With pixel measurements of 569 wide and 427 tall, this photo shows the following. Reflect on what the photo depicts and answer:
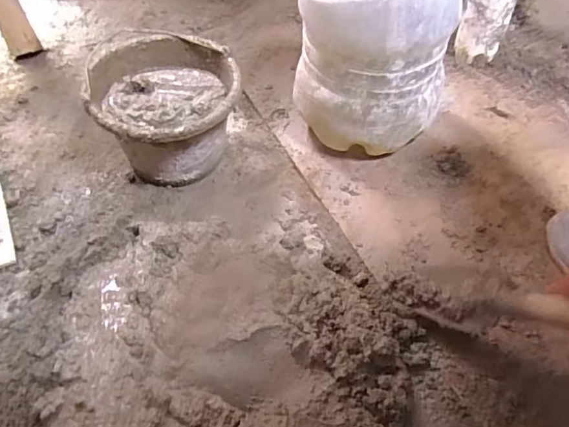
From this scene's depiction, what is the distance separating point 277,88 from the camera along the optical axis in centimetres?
93.1

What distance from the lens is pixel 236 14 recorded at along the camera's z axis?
45.39 inches

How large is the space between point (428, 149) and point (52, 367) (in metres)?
0.641

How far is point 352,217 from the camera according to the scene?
736mm

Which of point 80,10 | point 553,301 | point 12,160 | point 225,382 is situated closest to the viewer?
point 553,301

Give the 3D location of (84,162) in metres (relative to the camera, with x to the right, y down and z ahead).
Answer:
(-0.341, -0.086, 0.827)

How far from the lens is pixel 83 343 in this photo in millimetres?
525

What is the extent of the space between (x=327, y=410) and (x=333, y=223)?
29.4 cm

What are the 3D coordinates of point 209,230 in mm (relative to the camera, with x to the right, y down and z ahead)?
(-98, 23, 643)

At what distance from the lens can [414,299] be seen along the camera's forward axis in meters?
0.597

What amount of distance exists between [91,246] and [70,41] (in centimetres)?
65.6

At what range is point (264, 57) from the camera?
1.018m

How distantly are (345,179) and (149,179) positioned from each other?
0.313 m

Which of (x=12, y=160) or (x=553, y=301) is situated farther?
(x=12, y=160)

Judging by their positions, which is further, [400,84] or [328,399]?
[400,84]

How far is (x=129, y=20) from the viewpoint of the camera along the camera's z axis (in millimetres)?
1134

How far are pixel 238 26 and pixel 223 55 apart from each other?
39.6 centimetres

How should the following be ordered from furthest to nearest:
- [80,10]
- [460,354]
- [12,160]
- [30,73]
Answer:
[80,10]
[30,73]
[12,160]
[460,354]

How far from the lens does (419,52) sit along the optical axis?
2.137 ft

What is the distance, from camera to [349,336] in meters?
0.544

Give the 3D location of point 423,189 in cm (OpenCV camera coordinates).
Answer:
(21.9, -3.7, 77.4)

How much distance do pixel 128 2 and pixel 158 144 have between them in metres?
0.690

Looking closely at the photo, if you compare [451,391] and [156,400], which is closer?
[156,400]
